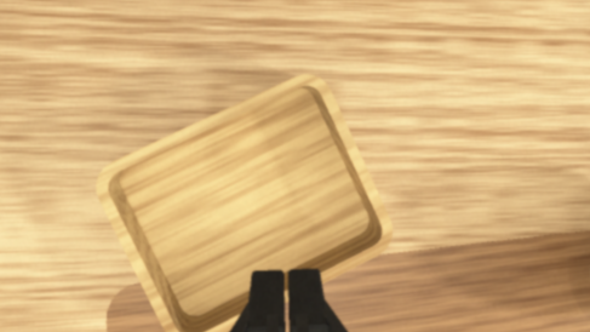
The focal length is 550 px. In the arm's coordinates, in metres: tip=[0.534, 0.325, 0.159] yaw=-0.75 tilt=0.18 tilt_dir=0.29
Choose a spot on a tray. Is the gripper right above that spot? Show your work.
Tray: pixel (244, 206)
Where the gripper would land: (262, 212)
Gap right in the picture ≈ -0.008 m
Gap up in the picture ≈ 0.002 m
Picture right, in the arm's axes = (cos(yaw), sin(yaw)) = (cos(-0.75), sin(-0.75)) = (0.732, -0.682)
Picture up, in the arm's axes = (-sin(yaw), cos(yaw)) = (0.682, 0.732)
Move = gap right × picture right + gap up × picture up = -0.008 × (0.732, -0.682) + 0.002 × (0.682, 0.732) = (-0.004, 0.007) m
Goal = tip + move = (0.534, 0.325) + (-0.004, 0.007) = (0.530, 0.332) m
Length of the move = √((-0.004)² + 0.007²) = 0.008 m
Lined up (within 0.02 m)? 0.008 < 0.02, so yes
